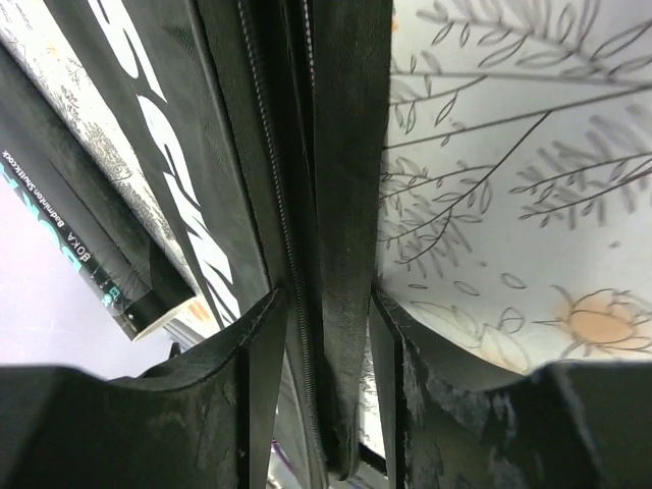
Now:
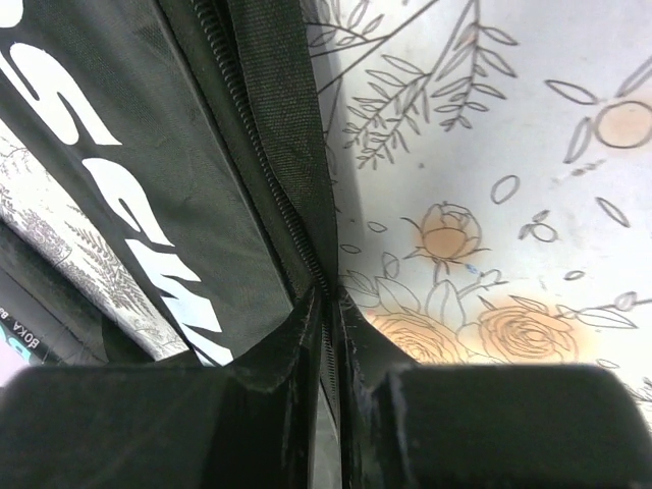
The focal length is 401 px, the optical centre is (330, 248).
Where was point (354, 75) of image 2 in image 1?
[568, 118]
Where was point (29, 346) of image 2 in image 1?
[80, 259]
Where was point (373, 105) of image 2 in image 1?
[579, 160]
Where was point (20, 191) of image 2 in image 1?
[88, 104]
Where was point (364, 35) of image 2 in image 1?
[613, 74]
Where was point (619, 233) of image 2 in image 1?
out of view
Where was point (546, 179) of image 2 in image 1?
out of view
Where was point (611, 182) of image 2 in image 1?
out of view
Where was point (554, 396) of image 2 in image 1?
on the gripper
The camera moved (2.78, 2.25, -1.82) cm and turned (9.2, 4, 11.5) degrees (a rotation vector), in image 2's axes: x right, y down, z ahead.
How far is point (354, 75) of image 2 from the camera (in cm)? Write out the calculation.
Same point in image 1: (568, 118)
Lens distortion: small
Corrected for the turn = (568, 118) rotated by (-9.2, -4, -11.5) degrees = (501, 151)
Shift in x = 501 - 354 = 147 px
Pixels from centre = 501 - 330 = 171 px
Depth = (focal length · move right - pixels from centre · move ahead) / shift = (401 · 2.78 - 171 · (-1.82)) / 147 = (1114.78 - (-311.22)) / 147 = 1426 / 147 = 9.7 cm
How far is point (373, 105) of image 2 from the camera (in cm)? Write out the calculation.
Same point in image 1: (579, 160)
Lens distortion: small
Corrected for the turn = (579, 160) rotated by (-9.2, -4, -11.5) degrees = (521, 186)
Shift in x = 521 - 373 = 148 px
Pixels from centre = 521 - 330 = 191 px
Depth = (focal length · move right - pixels from centre · move ahead) / shift = (401 · 2.78 - 191 · (-1.82)) / 148 = (1114.78 - (-347.62)) / 148 = 1462.4 / 148 = 9.9 cm
